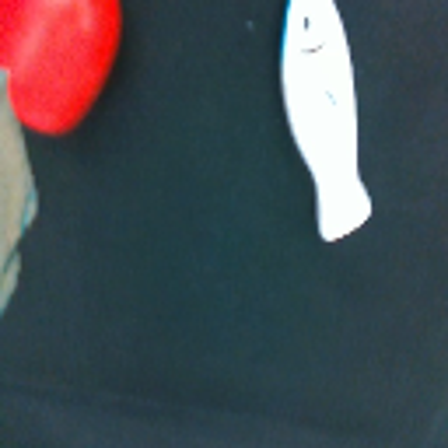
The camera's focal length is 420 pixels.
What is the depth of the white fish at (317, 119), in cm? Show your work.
Actual span: about 3.1 cm
Edges: (293, 123), (356, 114)
Apparent span = sqrt((356 - 293)^2 + (123 - 114)^2) = 64 px
Distance = focal length * actual span / apparent span = 420 * 3.1 / 64 = 20.3 cm
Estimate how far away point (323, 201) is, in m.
0.23
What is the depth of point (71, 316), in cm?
25.6
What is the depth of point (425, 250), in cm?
24.4
